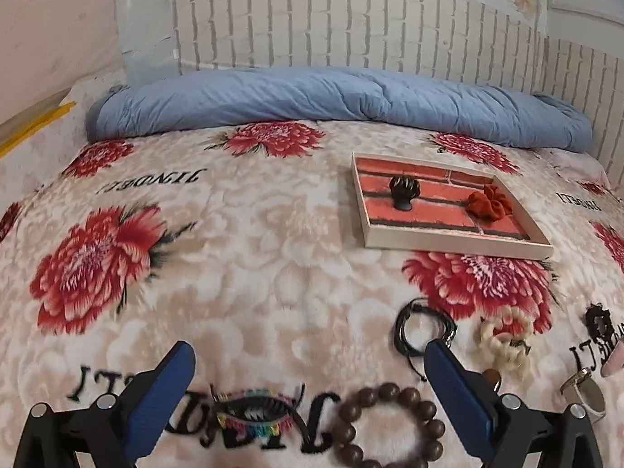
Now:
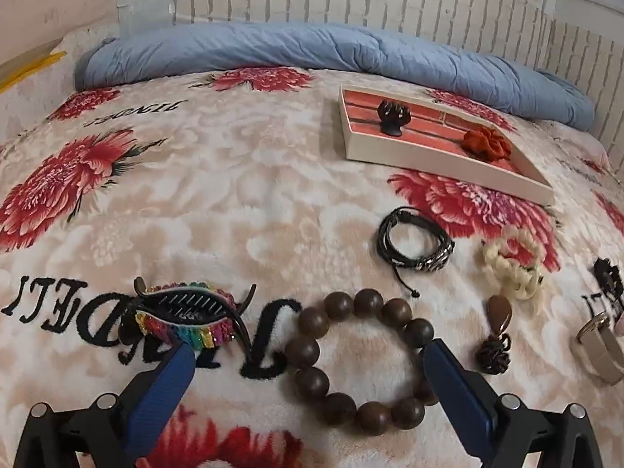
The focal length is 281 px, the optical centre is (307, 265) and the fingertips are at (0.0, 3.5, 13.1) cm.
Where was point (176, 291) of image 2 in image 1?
[246, 397]
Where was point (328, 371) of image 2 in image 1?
[362, 443]
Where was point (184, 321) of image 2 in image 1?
[257, 420]
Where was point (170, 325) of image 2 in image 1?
[248, 425]
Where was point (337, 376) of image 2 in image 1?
[368, 446]
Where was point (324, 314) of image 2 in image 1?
[358, 405]
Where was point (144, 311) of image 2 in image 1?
[224, 414]
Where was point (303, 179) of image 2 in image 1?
[331, 279]
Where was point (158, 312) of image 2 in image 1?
[235, 414]
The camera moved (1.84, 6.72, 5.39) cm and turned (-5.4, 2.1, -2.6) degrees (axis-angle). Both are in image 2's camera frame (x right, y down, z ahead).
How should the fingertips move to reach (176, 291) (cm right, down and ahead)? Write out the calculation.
In image 1: (246, 397)
Lens distortion: too large to triangulate
Depth: about 15.5 cm
Right of the camera: about -7.9 cm
Down from the camera: about 1.6 cm
Offset = (right, down, depth) - fingertips = (-7.9, 1.6, 15.5) - (0.0, 3.5, 13.1) = (-7.9, -1.9, 2.4) cm
If I closed now, would that point be between the fingertips? no
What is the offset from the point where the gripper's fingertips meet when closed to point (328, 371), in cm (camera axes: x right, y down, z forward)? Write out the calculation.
In image 1: (362, 443)
Lens distortion: too large to triangulate
Depth: about 15.3 cm
Right of the camera: about 1.2 cm
Down from the camera: about 6.1 cm
Offset = (right, down, depth) - fingertips = (1.2, 6.1, 15.3) - (0.0, 3.5, 13.1) = (1.2, 2.6, 2.2) cm
If I closed now, would that point be between the fingertips? no
